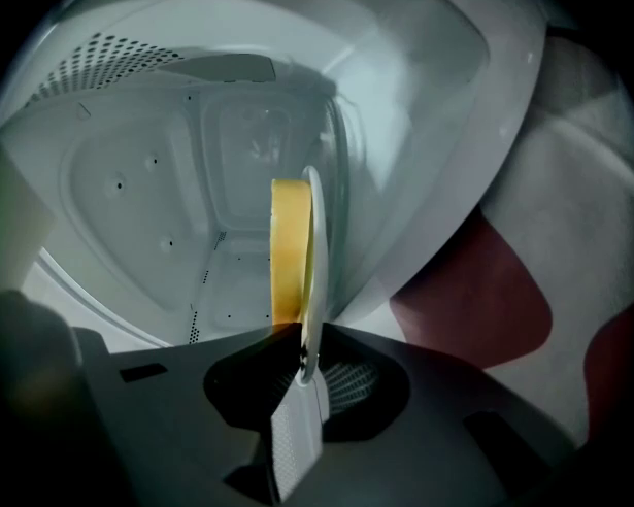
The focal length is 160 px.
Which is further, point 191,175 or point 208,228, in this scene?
point 208,228

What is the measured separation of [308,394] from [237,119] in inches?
16.43

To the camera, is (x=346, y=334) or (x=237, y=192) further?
(x=237, y=192)

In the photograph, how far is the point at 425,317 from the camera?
0.08 metres

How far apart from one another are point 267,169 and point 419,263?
268mm

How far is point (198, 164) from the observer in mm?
201

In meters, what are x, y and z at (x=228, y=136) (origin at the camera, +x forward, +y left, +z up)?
(0.192, 0.141, 0.187)

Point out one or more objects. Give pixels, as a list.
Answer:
- plate (315, 233)
- food (285, 250)

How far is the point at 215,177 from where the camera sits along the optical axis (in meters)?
0.24

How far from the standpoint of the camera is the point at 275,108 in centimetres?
17.1

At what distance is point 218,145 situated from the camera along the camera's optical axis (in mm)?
199

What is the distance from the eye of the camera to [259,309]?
24.4 centimetres

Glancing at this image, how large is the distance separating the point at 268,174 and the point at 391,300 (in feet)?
0.87

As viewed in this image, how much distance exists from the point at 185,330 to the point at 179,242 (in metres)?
0.13

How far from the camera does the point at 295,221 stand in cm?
9.1

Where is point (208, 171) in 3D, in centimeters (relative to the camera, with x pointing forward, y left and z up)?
(22.4, 19.3, 14.6)

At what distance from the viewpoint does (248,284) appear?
10.73 inches

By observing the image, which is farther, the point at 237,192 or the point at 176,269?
the point at 237,192
